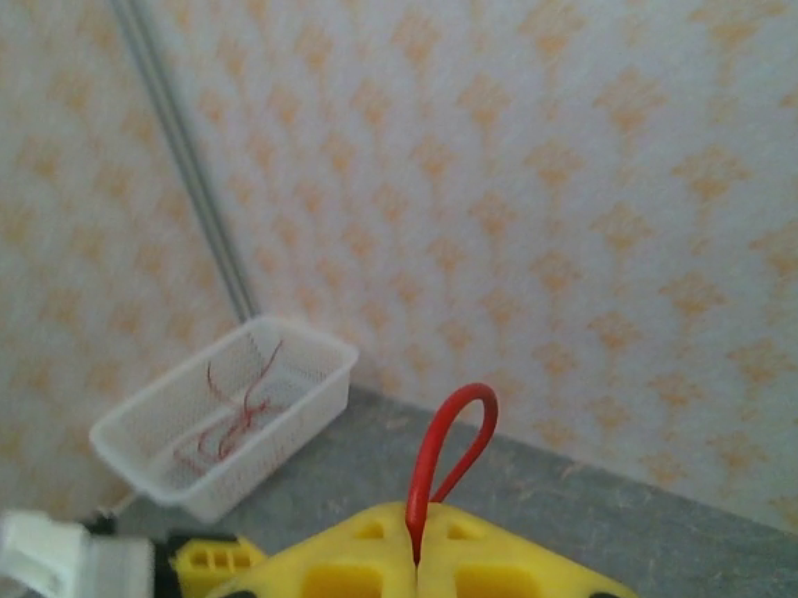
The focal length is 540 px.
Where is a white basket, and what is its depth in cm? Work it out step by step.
Location: (158, 437)
Edge pixels: (136, 488), (321, 334)
Size in the image = √((321 − 136)² + (488 − 334)²) = 241 px
Physical size ≈ 34.9 cm
Distance from the camera = focal length × physical size / size in the image = 540 × 34.9 / 241 = 78.2 cm
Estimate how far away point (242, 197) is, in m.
0.842
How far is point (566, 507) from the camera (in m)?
0.681
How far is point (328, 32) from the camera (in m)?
0.594
